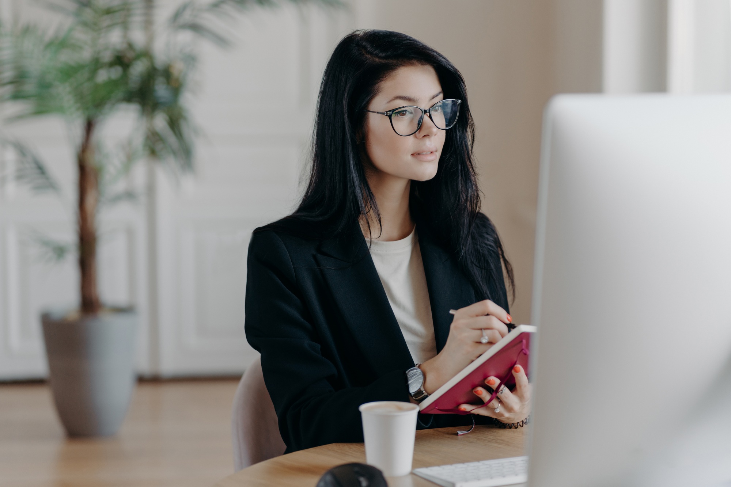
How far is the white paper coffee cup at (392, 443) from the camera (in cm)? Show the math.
Edges: (388, 401), (388, 476)
True size ≈ 10.4 cm
Size in the image = 476 - 401 = 75 px
Focal length ≈ 1570 px
Depth = focal length × true size / size in the image = 1570 × 10.4 / 75 = 217.7 cm
